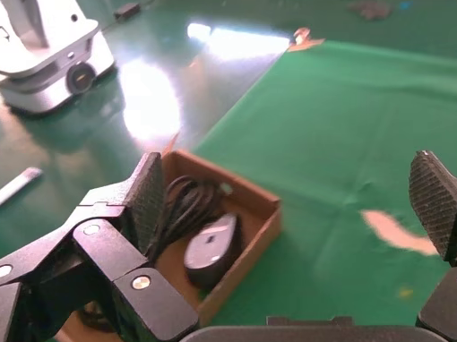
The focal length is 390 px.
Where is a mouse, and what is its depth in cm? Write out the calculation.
Location: (213, 250)
Endpoints: (189, 280), (238, 217)
Apparent span = sqrt((238 - 189)^2 + (280 - 217)^2) = 80 px
True span ≈ 9.4 cm
Distance from the camera = focal length * true span / apparent span = 390 * 9.4 / 80 = 45.8 cm
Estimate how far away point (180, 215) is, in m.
0.517
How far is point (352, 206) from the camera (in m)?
0.503
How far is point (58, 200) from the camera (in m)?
1.636
